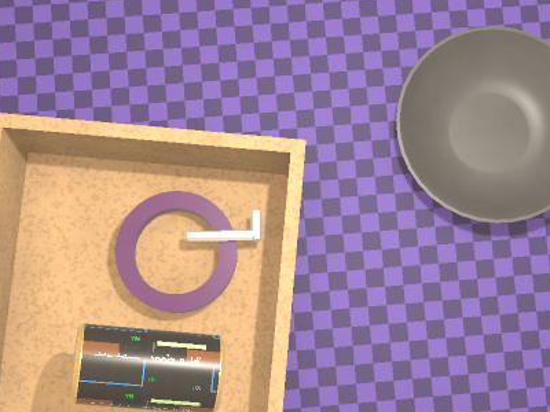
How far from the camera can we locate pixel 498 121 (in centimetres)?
120.8

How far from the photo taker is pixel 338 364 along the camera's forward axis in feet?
3.877

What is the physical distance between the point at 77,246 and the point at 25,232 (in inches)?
1.91

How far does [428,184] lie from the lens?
1.169m

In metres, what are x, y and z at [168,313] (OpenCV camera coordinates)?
(-0.094, 0.096, 1.185)

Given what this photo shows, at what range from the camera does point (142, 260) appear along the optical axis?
119.1cm

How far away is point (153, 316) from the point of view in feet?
3.887

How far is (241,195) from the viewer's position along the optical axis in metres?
1.199

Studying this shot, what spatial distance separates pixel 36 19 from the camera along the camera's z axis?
1225 millimetres

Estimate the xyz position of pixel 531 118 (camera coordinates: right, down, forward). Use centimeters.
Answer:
(23.6, -8.0, 120.8)

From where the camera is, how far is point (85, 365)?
1.073 m

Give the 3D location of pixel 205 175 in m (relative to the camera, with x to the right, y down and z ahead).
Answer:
(-0.063, -0.028, 1.202)

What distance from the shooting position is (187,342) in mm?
1099
